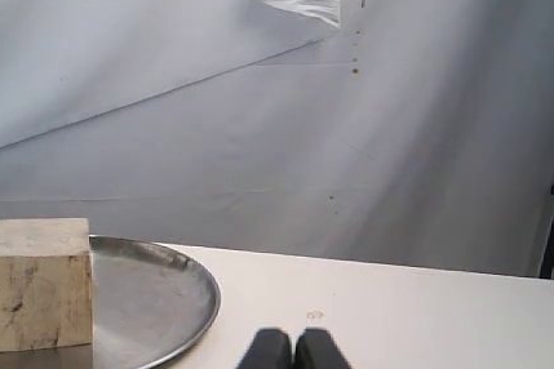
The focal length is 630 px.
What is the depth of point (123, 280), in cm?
61.4
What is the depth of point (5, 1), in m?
1.102
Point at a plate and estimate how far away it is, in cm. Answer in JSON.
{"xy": [154, 294], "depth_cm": 59.4}
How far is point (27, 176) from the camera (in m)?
1.228
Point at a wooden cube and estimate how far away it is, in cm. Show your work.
Pixel: (34, 261)
Opposite edges: (32, 219), (38, 348)
Span in the image = √((38 − 32)² + (348 − 219)²) = 129 px
True span ≈ 10.6 cm
Distance from the camera = focal length × true span / span in the image = 630 × 10.6 / 129 = 51.8 cm
